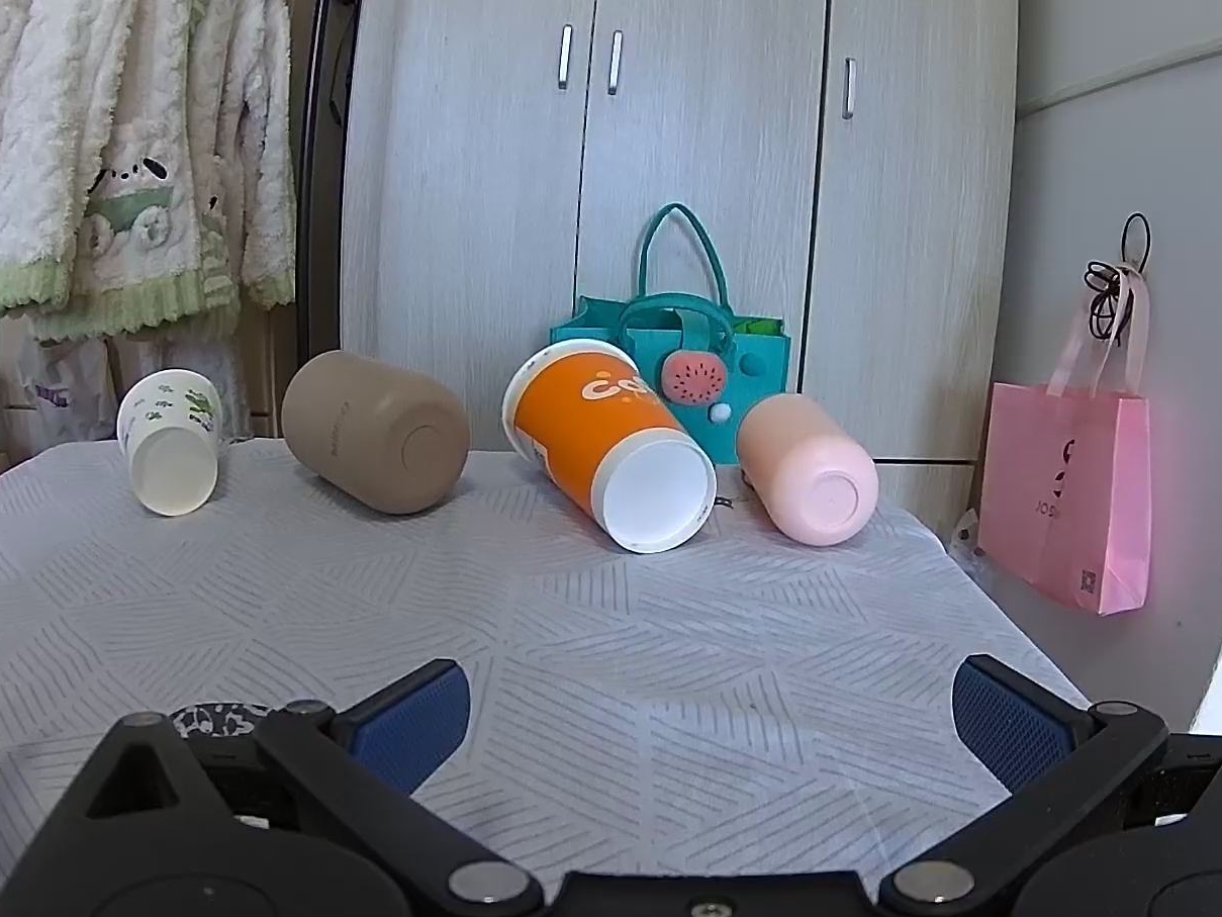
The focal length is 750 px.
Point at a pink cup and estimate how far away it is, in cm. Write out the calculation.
Pixel: (808, 470)
Endpoints: (765, 509), (843, 431)
Apparent span = sqrt((843 - 765)^2 + (509 - 431)^2) = 110 px
Physical span: about 5.6 cm
Distance = focal length * physical span / apparent span = 750 * 5.6 / 110 = 38.2 cm
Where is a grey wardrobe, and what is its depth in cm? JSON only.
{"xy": [680, 122], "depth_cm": 99.8}
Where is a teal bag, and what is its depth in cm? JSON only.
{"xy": [690, 357], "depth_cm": 88.5}
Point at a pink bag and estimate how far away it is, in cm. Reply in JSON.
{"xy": [1068, 487], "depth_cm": 88.9}
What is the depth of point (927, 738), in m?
0.231
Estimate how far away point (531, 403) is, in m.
0.407
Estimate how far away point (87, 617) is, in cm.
22.6
